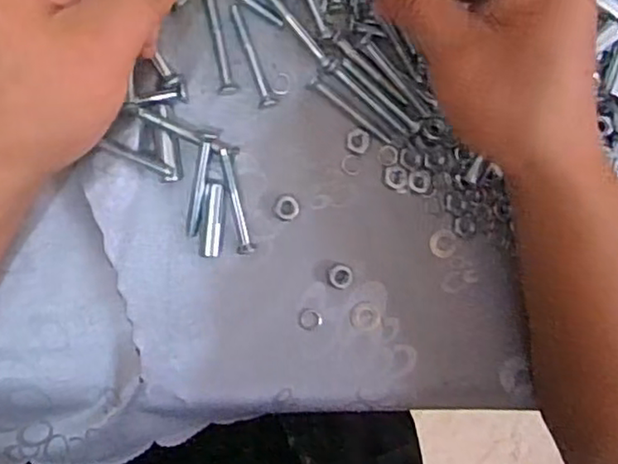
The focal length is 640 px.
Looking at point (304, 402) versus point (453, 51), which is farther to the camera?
point (304, 402)

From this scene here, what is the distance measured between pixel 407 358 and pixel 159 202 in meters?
0.165

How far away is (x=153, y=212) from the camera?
336 millimetres

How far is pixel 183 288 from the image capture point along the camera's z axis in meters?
0.343

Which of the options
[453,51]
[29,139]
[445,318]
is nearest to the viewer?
[29,139]

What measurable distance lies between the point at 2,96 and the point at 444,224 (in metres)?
0.237

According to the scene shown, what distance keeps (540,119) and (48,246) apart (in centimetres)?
24.4

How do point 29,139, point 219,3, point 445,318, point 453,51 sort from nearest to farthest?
point 29,139, point 453,51, point 219,3, point 445,318

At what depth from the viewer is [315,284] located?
1.169 ft

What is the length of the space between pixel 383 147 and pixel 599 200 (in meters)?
0.116

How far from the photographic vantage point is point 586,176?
0.284m

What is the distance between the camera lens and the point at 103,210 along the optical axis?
328 mm

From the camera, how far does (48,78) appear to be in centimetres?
22.6

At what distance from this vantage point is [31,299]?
12.95 inches

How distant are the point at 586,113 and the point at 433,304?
142 millimetres

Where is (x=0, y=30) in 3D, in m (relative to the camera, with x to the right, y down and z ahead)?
(-0.106, -0.069, 0.220)

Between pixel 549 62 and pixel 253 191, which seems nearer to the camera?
pixel 549 62

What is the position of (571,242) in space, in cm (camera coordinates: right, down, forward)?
(12.3, 0.5, 30.1)

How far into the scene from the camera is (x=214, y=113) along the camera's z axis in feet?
1.122

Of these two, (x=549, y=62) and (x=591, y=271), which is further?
(x=591, y=271)

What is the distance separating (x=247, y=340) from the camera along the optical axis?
0.352m

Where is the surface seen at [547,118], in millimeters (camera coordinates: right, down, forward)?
(99, -47, 268)
